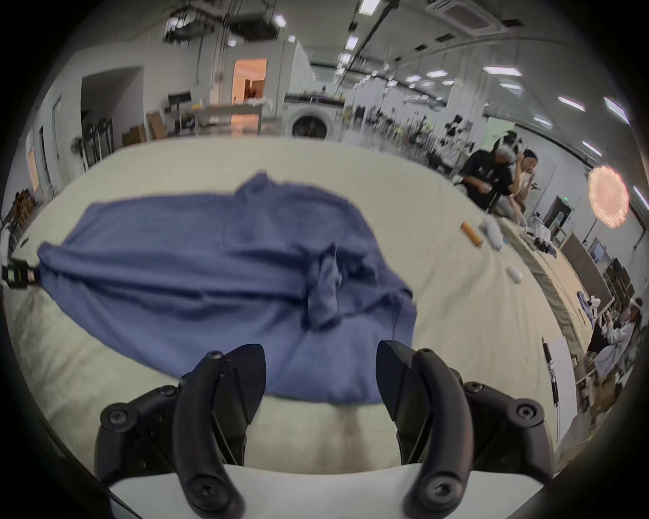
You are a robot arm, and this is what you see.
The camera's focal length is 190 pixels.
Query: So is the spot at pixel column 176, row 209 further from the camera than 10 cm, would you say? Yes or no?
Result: Yes.
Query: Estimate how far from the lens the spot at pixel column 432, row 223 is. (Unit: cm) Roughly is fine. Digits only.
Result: 36
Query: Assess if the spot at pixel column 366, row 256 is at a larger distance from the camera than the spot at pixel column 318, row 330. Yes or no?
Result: Yes.
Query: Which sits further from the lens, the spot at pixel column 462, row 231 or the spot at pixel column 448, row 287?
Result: spot at pixel column 462, row 231
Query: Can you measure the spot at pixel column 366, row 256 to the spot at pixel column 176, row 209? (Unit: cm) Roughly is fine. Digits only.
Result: 31
